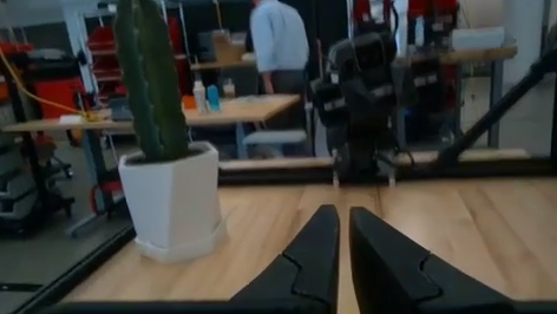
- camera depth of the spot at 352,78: 22 in.
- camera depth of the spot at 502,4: 164 in.
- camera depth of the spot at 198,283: 19 in.
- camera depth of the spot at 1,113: 108 in.
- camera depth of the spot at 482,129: 27 in.
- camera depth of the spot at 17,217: 114 in.
